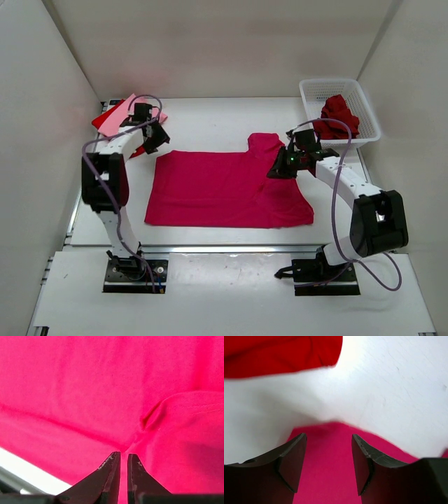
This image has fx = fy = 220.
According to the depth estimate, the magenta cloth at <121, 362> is 22.8 cm from the camera.
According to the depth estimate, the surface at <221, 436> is 18.3 cm from the camera.
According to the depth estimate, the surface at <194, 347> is 17.8 cm from the camera.
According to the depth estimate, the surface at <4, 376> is 37.7 cm from the camera.
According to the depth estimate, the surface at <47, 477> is 41.9 cm from the camera.
